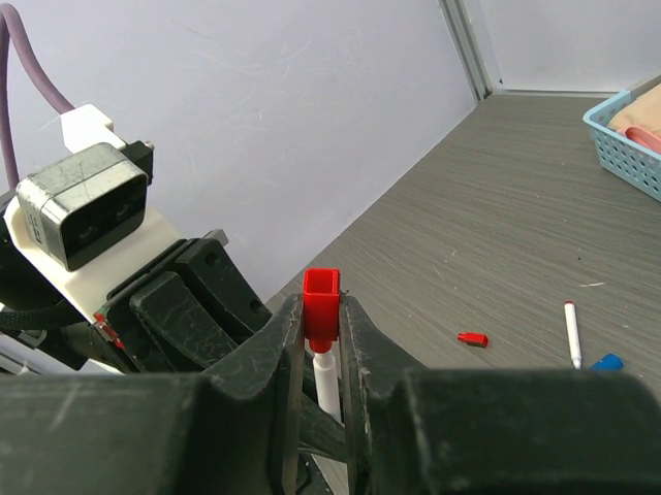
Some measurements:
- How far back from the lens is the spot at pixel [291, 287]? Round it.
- 30 in.
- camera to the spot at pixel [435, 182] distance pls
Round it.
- 29 in.
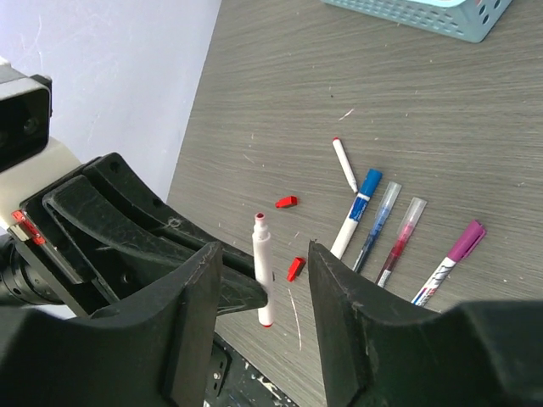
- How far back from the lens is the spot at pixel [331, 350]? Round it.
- 4 in.
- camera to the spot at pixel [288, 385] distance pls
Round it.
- 17 in.
